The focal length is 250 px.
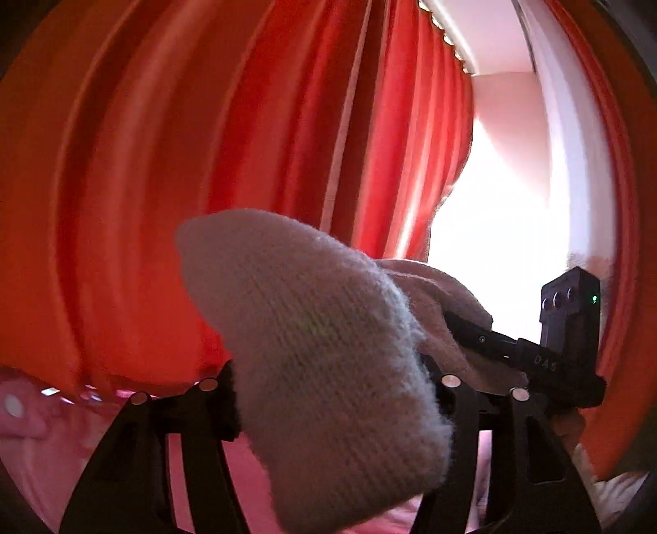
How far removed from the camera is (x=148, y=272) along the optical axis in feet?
1.260

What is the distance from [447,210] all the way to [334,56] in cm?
82.8

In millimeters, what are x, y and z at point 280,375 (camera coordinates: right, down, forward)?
(-14, 30, 68)

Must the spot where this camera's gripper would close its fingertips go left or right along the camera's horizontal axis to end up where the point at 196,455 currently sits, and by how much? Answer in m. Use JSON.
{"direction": "left", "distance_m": 0.037}

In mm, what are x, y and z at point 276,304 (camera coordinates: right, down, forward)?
(-16, 10, 76)

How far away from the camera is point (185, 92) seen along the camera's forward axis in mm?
328

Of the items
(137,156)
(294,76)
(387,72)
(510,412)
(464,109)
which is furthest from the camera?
(464,109)

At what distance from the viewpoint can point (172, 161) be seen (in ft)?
1.182

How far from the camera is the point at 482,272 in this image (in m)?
0.976

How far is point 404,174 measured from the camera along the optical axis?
71.6cm

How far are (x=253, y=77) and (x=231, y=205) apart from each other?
0.936ft

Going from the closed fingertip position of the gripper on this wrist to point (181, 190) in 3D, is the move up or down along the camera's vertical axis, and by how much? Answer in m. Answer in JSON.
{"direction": "up", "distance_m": 0.180}

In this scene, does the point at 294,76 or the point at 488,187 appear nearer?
the point at 294,76

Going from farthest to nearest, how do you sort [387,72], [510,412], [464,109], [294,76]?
[464,109]
[387,72]
[294,76]
[510,412]

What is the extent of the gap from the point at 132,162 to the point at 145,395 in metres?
0.430

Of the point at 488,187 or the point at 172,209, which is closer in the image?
the point at 172,209

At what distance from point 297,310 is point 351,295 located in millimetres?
17

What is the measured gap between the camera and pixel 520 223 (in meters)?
0.846

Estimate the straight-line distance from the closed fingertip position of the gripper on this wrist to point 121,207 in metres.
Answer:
0.429

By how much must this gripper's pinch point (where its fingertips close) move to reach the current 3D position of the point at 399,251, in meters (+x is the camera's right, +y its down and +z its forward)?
(0.249, -0.102, 0.726)

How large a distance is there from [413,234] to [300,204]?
552 millimetres

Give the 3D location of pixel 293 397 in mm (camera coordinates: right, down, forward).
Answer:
(-10, 36, 64)

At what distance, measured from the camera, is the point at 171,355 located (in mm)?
461

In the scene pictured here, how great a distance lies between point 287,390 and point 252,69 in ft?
1.904

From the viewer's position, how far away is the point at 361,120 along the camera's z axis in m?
0.538

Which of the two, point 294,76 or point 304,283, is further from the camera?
point 294,76

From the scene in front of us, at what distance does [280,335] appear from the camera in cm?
7.3
